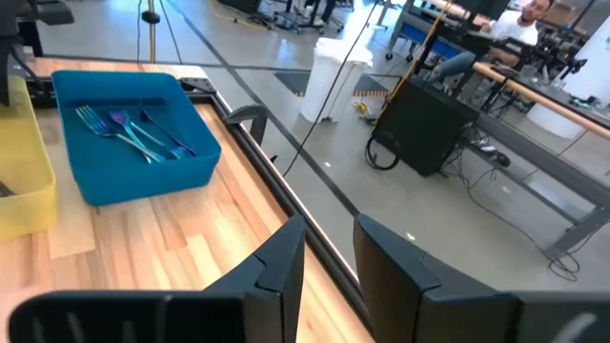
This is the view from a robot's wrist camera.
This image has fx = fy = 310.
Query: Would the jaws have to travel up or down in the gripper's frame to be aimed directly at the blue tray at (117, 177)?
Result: down
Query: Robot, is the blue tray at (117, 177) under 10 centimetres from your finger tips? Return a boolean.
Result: false
